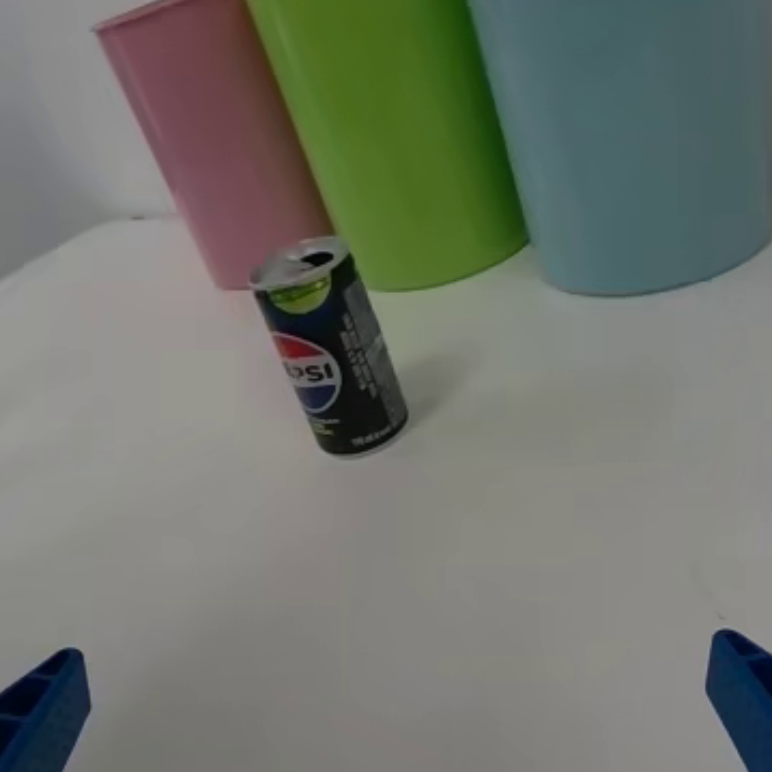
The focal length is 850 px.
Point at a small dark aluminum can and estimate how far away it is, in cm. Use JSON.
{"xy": [330, 347], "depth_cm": 40.9}
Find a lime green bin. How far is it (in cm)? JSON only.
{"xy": [379, 97], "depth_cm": 52.6}
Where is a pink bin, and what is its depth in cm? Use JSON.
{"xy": [213, 130], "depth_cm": 63.1}
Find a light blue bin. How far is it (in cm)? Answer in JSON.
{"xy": [626, 50], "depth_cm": 42.4}
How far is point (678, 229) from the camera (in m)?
0.473
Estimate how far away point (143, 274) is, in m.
0.846
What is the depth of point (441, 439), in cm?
43.5
